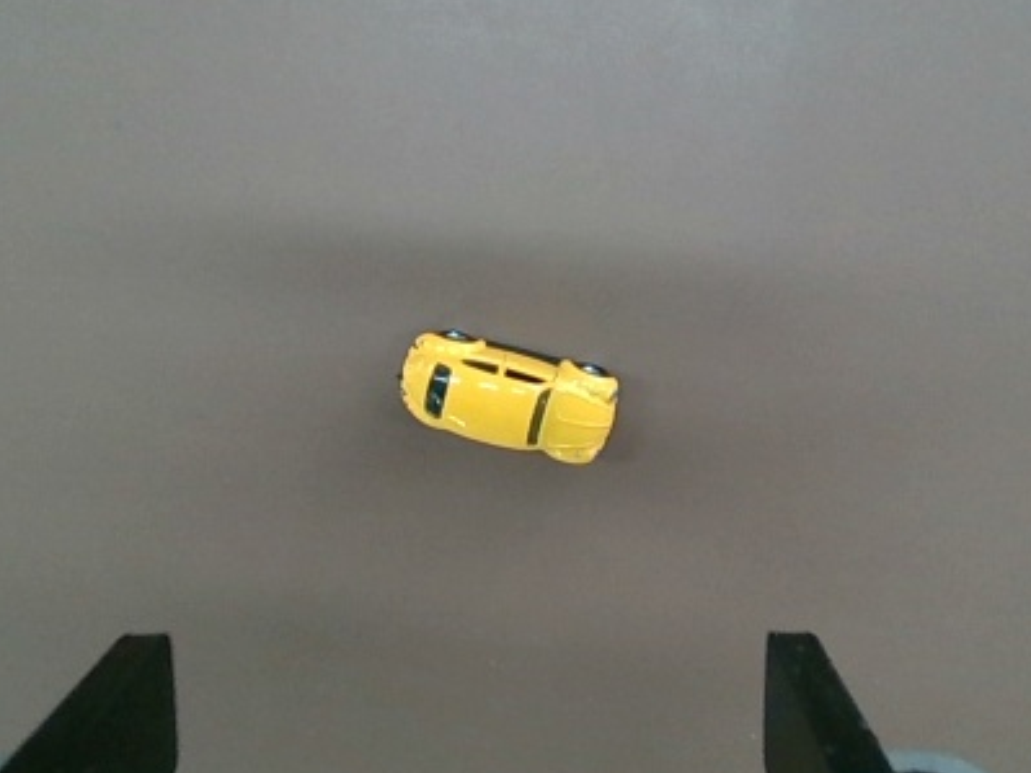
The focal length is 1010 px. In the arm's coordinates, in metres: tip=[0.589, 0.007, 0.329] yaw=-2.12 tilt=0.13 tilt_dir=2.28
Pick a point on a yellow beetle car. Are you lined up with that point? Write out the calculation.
Yellow beetle car: at (502, 394)
Going straight down, the gripper lands at: (542, 254)
Error right in the image ≈ -0.019 m
Error up in the image ≈ -0.060 m
Image right, in the arm's axes = (cos(yaw), sin(yaw)) = (cos(-2.12), sin(-2.12)) = (-0.522, -0.853)
Image up, in the arm's axes = (-sin(yaw), cos(yaw)) = (0.853, -0.522)
Move = error right × image right + error up × image up = -0.019 × (-0.522, -0.853) + (-0.060) × (0.853, -0.522) = (-0.041, 0.048) m
New position = tip + move = (0.589, 0.007) + (-0.041, 0.048) = (0.548, 0.055) m
Length of the move = √((-0.041)² + 0.048²) = 0.063 m
Lined up (within 0.02 m)? 0.063 ≥ 0.02, so no
